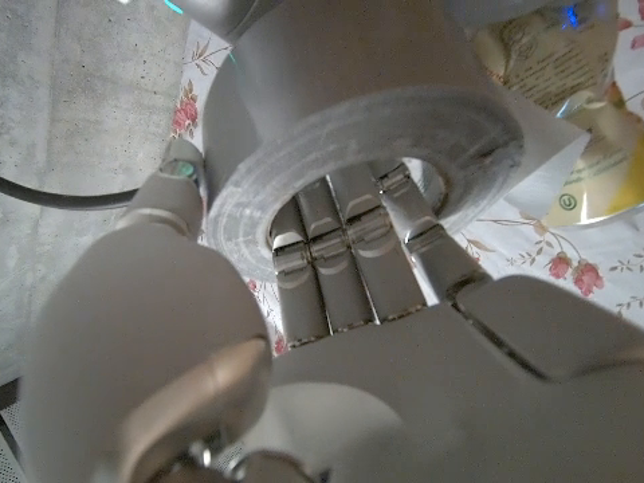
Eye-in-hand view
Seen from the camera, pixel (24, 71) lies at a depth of 52.8 cm.
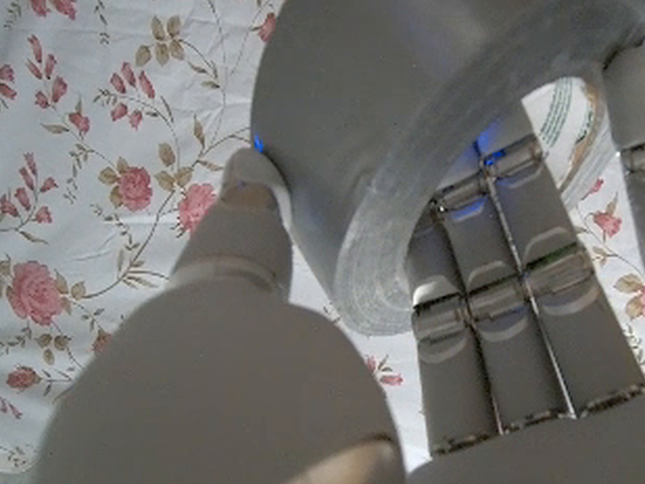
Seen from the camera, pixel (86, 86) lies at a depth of 62.5 cm.
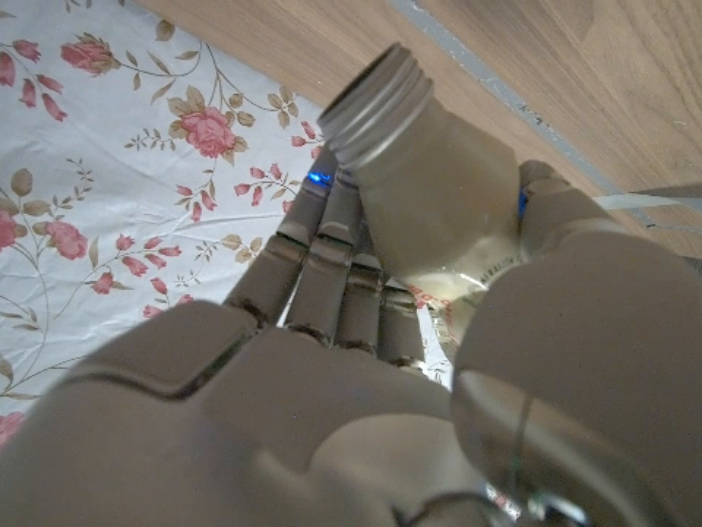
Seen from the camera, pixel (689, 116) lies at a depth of 23.3 cm.
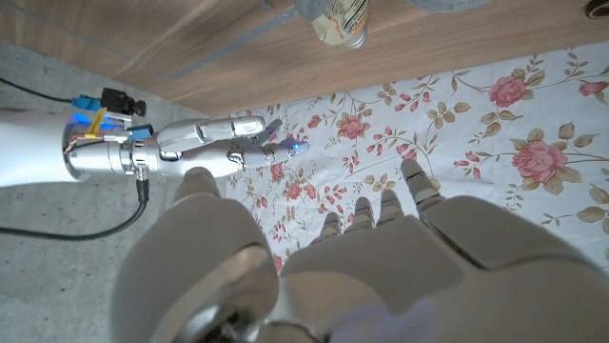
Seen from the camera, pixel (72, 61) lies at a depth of 58.0 cm.
